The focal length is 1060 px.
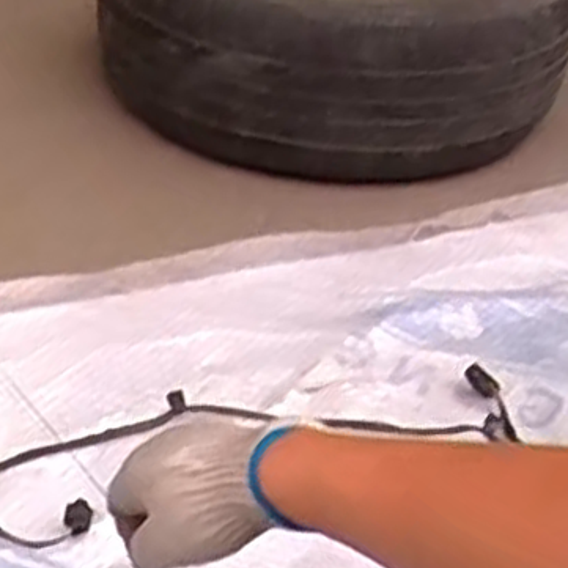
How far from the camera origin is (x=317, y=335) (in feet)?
3.362

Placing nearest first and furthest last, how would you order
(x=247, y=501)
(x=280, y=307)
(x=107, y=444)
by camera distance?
(x=247, y=501)
(x=107, y=444)
(x=280, y=307)

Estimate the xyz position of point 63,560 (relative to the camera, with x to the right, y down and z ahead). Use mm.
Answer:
(-167, 211, 792)

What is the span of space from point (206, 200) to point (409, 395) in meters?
0.381

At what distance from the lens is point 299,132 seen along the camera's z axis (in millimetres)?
1232

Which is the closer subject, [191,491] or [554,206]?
[191,491]

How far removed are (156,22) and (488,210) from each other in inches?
17.17

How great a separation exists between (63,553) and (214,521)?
12.45 inches

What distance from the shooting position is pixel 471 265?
116.0 centimetres

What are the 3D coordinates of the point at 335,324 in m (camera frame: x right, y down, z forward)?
(0.050, 0.040, 1.042)

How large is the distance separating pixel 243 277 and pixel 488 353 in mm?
257

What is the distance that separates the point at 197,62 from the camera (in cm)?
123.6

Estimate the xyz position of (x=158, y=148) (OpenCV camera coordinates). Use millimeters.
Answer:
(-156, -167, 1316)

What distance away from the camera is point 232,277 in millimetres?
1102

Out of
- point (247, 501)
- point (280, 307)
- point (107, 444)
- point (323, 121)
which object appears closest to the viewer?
point (247, 501)

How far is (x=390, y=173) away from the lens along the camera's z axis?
1.265 meters

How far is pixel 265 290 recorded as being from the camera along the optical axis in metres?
1.076

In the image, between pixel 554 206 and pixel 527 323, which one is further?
pixel 554 206

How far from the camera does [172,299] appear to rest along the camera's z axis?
3.492ft

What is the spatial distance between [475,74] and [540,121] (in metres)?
0.173

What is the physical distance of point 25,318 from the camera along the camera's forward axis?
101.0 cm

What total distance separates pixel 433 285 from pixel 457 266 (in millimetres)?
48

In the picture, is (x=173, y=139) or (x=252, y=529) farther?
(x=173, y=139)
